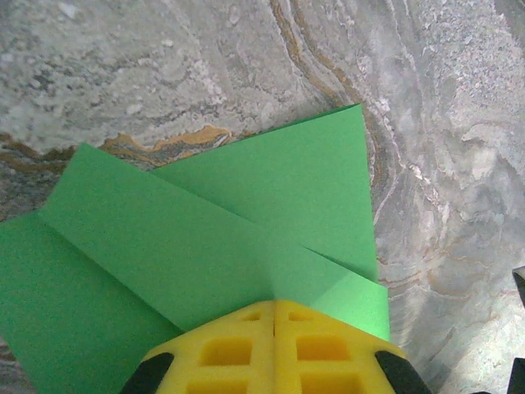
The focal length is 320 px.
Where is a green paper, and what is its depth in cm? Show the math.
Position in the image: (296, 180)
Edge pixels: (264, 226), (317, 116)
Apparent span = √((317 - 264)² + (226 - 116)²) = 122 px
Physical span ≈ 3.3 cm
Depth = focal length · physical span / apparent span = 320 · 3.3 / 122 = 8.7 cm
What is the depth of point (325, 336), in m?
0.071
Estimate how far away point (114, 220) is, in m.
0.062
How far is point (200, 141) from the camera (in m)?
0.074
